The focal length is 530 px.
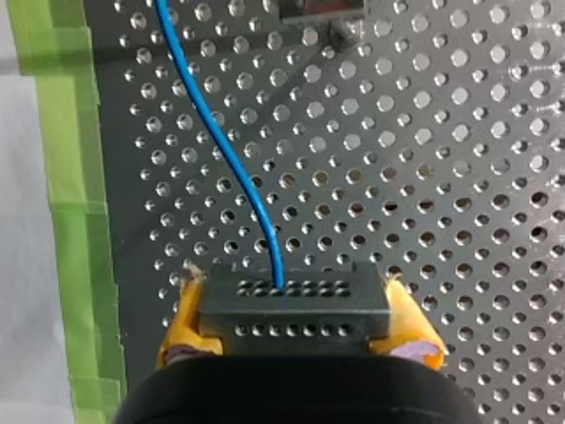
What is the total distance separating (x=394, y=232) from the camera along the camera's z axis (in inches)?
12.45

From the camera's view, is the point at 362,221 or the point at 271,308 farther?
the point at 362,221

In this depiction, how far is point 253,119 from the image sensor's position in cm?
32.0

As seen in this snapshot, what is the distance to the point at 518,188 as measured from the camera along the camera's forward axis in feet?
0.98

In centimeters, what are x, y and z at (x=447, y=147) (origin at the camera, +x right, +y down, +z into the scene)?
(9.3, -3.6, 30.1)

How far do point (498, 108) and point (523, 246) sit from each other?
0.08m

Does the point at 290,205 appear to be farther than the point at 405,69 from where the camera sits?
Yes

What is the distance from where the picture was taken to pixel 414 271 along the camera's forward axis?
0.32 metres

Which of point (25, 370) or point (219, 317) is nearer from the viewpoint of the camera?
point (219, 317)

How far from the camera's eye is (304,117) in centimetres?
31.2

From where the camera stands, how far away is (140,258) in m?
0.35

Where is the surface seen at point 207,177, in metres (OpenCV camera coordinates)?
(-0.047, -0.021, 0.330)

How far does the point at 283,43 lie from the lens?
12.03 inches

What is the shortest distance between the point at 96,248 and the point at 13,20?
0.15m

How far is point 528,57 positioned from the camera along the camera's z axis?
28.4 cm

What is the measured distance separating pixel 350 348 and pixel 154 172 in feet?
0.80

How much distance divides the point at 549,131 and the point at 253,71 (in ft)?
0.55

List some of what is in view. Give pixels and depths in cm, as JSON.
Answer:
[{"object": "single dark connector", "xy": [293, 310], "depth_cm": 11.5}]
